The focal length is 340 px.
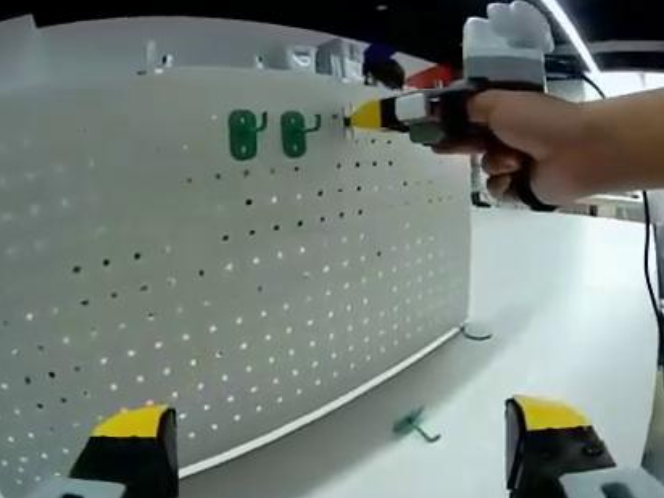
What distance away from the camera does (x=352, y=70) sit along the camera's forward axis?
2.743 metres

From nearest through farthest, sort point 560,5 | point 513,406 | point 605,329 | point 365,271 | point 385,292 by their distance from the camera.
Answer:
point 513,406
point 365,271
point 385,292
point 605,329
point 560,5

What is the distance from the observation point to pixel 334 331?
1.219ft

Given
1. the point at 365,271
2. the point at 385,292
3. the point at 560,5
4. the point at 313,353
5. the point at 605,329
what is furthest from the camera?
the point at 560,5

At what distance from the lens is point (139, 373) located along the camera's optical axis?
24.3 cm

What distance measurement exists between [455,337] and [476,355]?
6.3 cm

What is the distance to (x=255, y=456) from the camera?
31.1 centimetres

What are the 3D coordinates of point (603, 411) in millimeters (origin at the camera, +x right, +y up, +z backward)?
(328, -198, -279)

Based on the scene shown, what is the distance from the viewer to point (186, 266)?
0.262m

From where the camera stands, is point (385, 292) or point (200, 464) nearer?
point (200, 464)

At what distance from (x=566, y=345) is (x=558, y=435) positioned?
0.490m

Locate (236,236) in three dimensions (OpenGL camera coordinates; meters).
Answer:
(-0.083, 0.011, -0.286)

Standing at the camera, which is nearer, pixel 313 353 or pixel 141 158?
pixel 141 158

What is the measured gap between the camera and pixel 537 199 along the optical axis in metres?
0.227

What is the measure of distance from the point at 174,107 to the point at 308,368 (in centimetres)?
28.9

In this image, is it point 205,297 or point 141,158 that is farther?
point 205,297

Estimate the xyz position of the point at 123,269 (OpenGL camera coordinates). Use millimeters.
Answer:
(-162, -16, -229)

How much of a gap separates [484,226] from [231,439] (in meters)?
1.380

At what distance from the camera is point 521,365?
0.419 m

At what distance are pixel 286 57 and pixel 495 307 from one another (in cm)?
258.7

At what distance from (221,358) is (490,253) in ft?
3.020

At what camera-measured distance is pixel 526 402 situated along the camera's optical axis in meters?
0.095

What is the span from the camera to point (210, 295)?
0.279 meters
